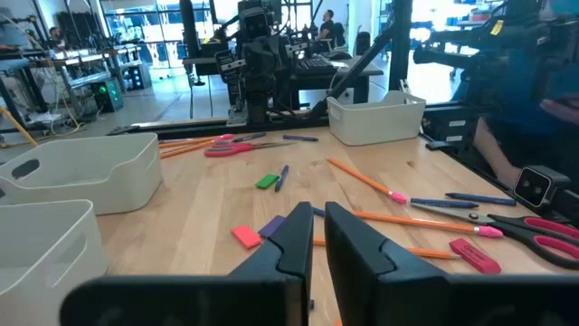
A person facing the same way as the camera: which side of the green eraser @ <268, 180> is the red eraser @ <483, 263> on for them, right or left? Right
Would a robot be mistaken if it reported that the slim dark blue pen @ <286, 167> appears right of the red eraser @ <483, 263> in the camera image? Yes
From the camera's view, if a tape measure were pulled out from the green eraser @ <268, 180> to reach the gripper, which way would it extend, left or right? Right
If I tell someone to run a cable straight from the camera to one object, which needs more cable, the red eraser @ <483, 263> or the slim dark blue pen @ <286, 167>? The slim dark blue pen
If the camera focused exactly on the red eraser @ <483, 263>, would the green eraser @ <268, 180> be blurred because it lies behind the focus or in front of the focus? Behind the focus
